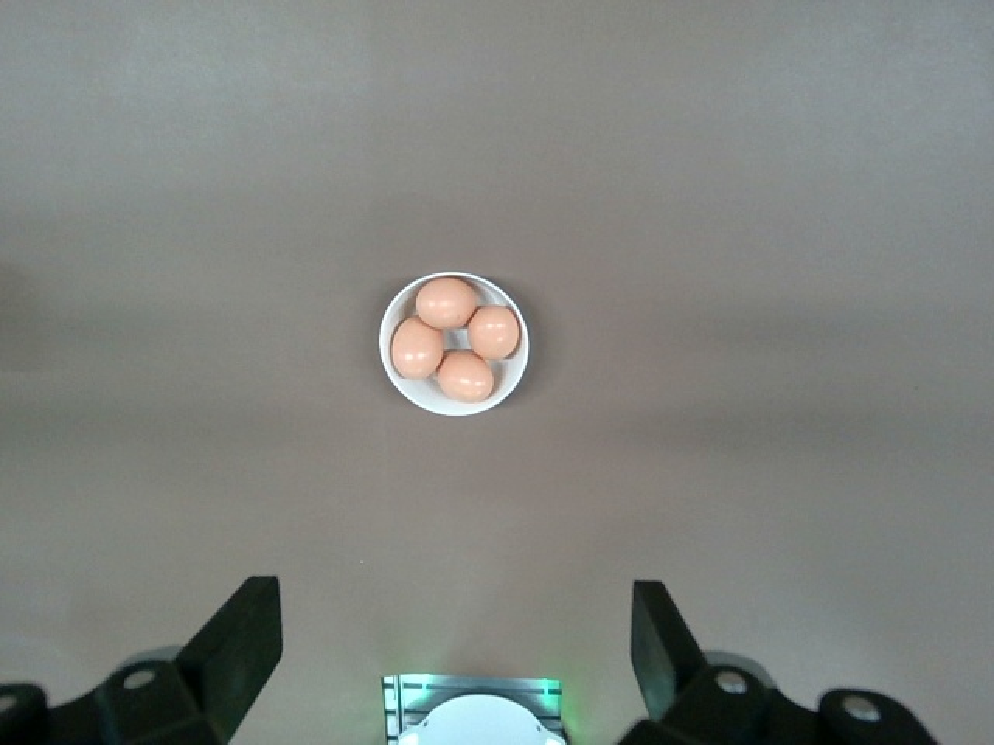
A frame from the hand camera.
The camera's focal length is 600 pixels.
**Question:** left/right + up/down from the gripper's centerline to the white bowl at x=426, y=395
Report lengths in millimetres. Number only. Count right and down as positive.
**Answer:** [-48, -4]

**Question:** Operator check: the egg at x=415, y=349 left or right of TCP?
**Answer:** left

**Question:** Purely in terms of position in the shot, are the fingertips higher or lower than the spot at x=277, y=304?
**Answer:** lower

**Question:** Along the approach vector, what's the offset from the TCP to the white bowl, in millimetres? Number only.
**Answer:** 337

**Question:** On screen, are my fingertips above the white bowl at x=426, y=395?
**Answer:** no

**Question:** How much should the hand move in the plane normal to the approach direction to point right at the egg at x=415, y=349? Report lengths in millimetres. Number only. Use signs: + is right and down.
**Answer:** [-54, -43]

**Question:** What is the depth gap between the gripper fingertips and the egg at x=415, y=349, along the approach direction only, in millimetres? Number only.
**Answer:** 319

